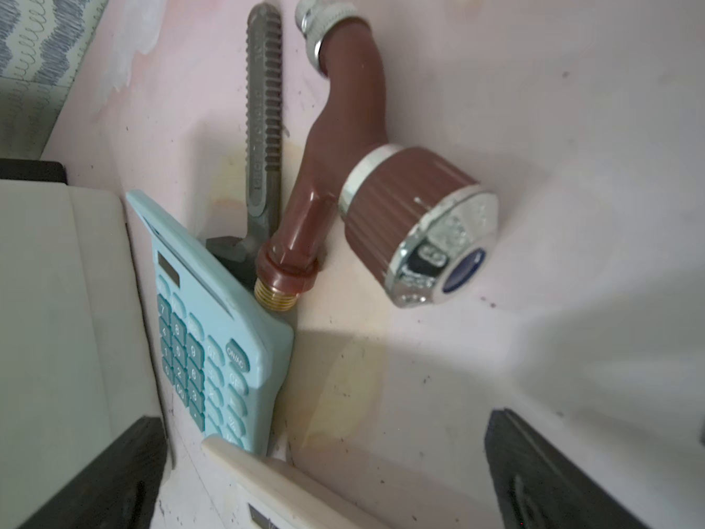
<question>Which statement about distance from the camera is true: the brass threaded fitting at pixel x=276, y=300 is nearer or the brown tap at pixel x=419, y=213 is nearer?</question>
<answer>the brown tap is nearer</answer>
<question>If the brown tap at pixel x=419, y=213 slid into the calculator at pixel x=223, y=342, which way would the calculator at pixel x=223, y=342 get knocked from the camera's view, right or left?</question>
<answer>left</answer>
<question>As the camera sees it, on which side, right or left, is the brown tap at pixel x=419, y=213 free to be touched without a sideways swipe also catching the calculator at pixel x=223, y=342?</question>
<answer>right</answer>
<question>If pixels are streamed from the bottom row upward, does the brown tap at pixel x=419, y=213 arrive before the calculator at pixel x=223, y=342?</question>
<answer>no</answer>
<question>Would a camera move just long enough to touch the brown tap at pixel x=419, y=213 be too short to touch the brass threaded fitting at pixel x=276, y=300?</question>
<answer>yes</answer>
